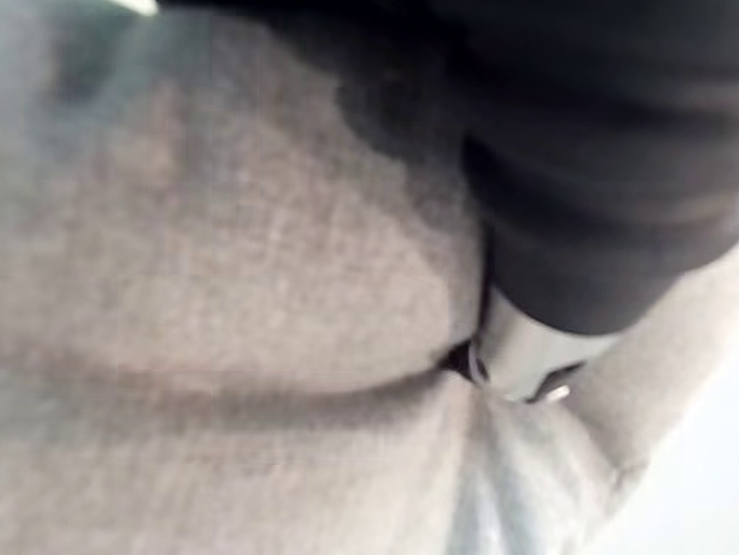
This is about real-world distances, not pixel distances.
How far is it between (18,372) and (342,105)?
6.7 cm

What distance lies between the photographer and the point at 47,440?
0.246 feet

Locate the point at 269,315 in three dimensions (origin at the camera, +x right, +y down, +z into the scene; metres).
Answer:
(-0.017, 0.006, 0.079)

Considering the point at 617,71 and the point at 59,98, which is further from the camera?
the point at 59,98

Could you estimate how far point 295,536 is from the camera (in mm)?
85

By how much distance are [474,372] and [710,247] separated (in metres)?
0.05

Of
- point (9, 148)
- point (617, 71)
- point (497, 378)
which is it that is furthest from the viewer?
point (497, 378)

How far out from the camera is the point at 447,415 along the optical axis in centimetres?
9.7

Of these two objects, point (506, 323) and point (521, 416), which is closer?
point (506, 323)

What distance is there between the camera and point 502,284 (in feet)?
0.25

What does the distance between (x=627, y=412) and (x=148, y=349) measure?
0.11 m

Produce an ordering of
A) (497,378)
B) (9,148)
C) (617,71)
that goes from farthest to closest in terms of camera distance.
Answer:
(497,378)
(9,148)
(617,71)

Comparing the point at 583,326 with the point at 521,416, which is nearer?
the point at 583,326

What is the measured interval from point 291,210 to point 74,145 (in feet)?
0.11

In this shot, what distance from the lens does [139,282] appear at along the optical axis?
0.07 meters

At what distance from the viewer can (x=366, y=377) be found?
0.09 m

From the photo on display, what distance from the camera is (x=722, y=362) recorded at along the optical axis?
0.308ft

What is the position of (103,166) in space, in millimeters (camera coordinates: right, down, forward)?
(-40, -17, 72)

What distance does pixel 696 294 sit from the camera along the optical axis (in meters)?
0.08

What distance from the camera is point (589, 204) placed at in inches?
2.27

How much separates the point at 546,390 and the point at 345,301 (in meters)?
0.05

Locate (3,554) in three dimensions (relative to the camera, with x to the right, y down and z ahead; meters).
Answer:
(-0.052, 0.040, 0.069)
